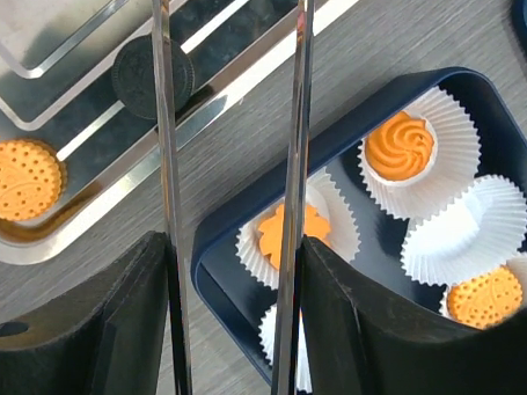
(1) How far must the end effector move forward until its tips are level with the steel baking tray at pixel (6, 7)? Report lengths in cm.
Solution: Around 16.0 cm.
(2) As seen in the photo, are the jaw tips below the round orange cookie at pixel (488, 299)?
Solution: No.
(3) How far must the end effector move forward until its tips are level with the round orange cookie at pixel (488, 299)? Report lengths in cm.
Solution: Around 4.8 cm.
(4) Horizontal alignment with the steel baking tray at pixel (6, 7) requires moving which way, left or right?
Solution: Left.
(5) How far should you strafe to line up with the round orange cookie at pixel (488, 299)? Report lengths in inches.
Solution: 6.4 in right.
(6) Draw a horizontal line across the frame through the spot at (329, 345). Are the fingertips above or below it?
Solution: Above.
